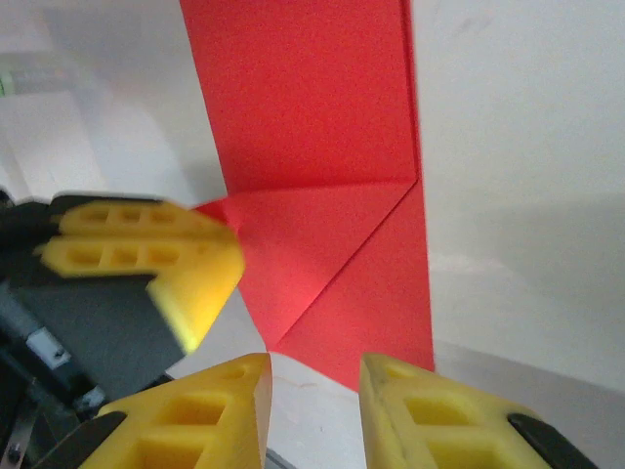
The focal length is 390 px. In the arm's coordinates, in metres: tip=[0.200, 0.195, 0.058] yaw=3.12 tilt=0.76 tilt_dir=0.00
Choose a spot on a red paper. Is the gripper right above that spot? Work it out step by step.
Red paper: pixel (307, 82)
Where the gripper would land: (418, 288)
Error right in the image ≈ -0.048 m
Error up in the image ≈ 0.059 m
Image right, in the arm's axes = (cos(yaw), sin(yaw)) = (cos(3.12), sin(3.12)) = (-1.000, 0.022)
Image up, in the arm's axes = (-sin(yaw), cos(yaw)) = (-0.022, -1.000)
Move = error right × image right + error up × image up = -0.048 × (-1.000, 0.022) + 0.059 × (-0.022, -1.000) = (0.047, -0.060) m
Goal = tip + move = (0.200, 0.195) + (0.047, -0.060) = (0.247, 0.135) m
Distance to move = √(0.047² + (-0.060)²) = 0.076 m
Lined up (within 0.02 m)? 0.076 ≥ 0.02, so no
